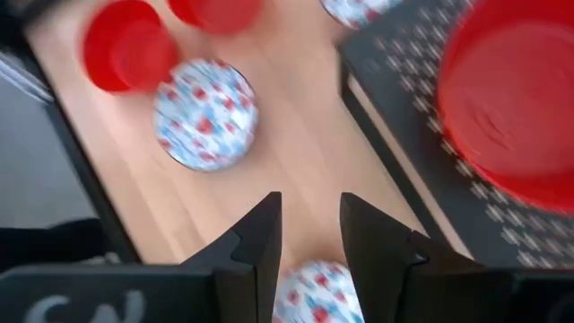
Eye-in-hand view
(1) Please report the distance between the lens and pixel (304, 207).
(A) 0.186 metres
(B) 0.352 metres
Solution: B
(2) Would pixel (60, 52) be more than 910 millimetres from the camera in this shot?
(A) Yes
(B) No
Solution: B
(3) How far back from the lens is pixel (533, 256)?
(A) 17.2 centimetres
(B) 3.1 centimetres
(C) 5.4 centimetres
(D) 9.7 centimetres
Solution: A
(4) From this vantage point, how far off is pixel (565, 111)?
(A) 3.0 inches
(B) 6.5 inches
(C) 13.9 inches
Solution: B
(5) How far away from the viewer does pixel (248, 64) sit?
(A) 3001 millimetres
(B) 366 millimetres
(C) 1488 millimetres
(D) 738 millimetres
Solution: B
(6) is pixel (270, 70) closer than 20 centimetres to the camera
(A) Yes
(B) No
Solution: B
